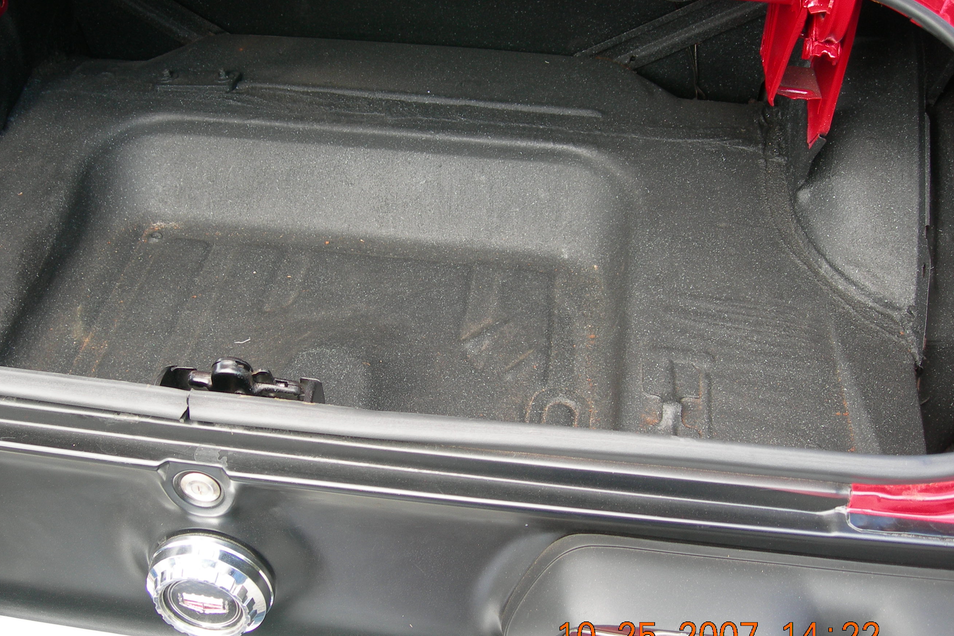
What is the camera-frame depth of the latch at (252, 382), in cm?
104.0
